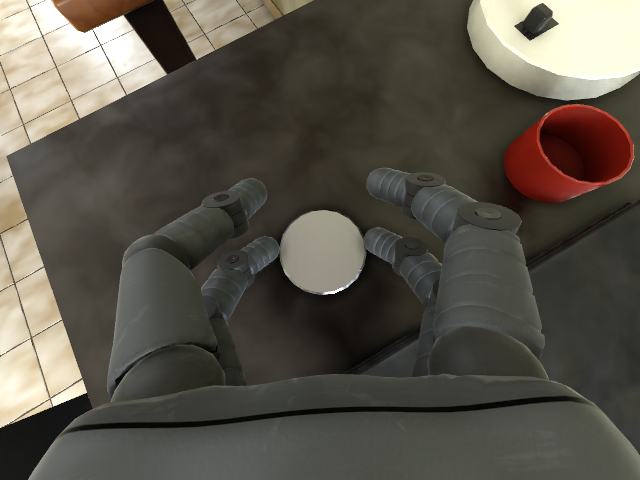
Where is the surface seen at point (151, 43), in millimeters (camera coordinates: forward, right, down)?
(347, -247, -288)

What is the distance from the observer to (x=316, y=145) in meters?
0.194

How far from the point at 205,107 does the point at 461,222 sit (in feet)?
0.734

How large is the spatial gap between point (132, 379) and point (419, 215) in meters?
0.098

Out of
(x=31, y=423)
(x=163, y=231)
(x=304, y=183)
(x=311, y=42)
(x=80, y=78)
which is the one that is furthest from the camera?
(x=80, y=78)

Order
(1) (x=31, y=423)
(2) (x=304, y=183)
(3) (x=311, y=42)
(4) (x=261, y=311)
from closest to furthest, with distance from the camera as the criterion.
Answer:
(4) (x=261, y=311), (2) (x=304, y=183), (3) (x=311, y=42), (1) (x=31, y=423)

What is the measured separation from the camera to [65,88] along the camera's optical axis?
1179mm

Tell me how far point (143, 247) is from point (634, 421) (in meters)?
0.257

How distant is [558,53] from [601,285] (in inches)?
6.82

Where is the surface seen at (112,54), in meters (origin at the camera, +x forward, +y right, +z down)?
(1.216, -1.067, -0.954)

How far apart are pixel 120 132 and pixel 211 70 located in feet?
0.315

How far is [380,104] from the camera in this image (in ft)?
0.658

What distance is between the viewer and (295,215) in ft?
0.594

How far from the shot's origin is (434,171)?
7.30 inches

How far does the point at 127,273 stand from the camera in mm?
64

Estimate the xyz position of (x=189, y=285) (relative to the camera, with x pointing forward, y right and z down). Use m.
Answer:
(0.064, -0.035, 0.012)

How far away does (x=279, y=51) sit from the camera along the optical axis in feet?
0.711

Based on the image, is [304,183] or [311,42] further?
[311,42]

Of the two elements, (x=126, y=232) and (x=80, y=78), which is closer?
(x=126, y=232)

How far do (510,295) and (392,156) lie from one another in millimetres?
162

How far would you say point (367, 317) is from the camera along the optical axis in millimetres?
163

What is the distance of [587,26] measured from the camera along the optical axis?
7.26 inches
